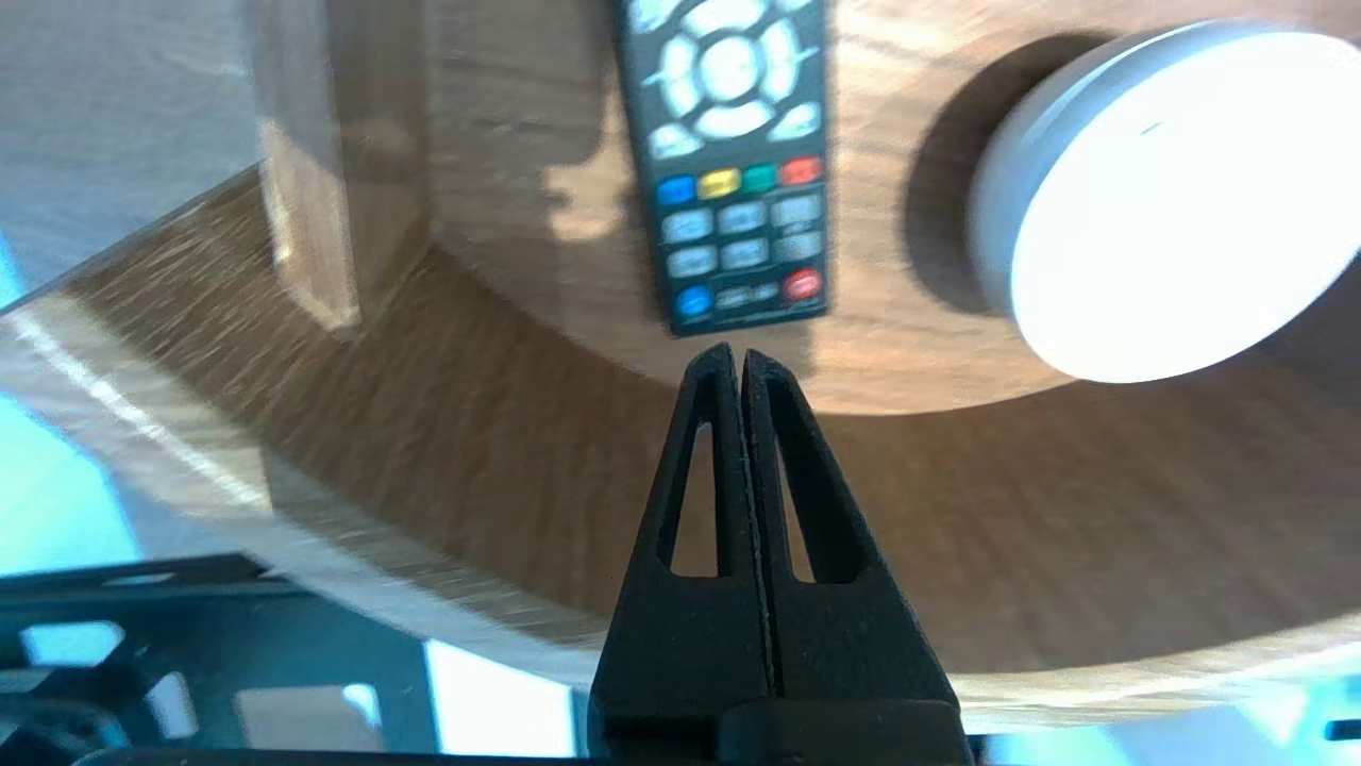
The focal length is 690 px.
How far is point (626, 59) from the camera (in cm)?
15.7
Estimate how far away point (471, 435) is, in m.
0.152
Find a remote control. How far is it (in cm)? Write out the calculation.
Location: (720, 56)
Endpoints: (637, 167), (826, 165)
Apparent span = sqrt((826 - 637)**2 + (167 - 165)**2) = 189 px
True span ~ 4.7 cm
Depth = focal length * true span / apparent span = 690 * 4.7 / 189 = 17.2 cm
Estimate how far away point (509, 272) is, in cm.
20.2
